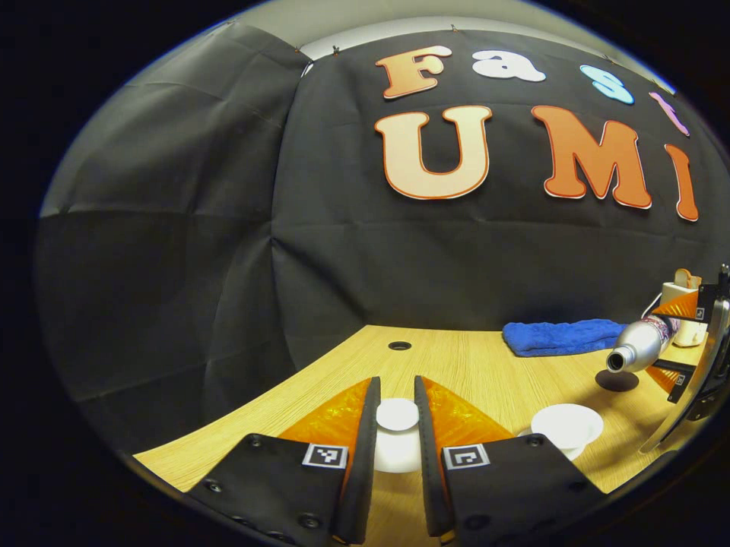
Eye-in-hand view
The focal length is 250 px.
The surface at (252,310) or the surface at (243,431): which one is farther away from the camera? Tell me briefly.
The surface at (252,310) is further.
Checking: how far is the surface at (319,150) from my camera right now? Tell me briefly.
63.5 centimeters or so.
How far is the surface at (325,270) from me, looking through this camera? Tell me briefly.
Maybe 69.3 centimeters.
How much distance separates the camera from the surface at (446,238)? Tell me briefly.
The surface at (446,238) sits about 58.6 centimeters away.
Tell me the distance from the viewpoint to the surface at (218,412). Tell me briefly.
Somewhere near 43.0 centimeters.
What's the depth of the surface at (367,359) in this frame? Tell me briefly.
I'd say 49.5 centimeters.
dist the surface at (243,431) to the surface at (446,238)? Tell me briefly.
It comes to 61.4 centimeters.
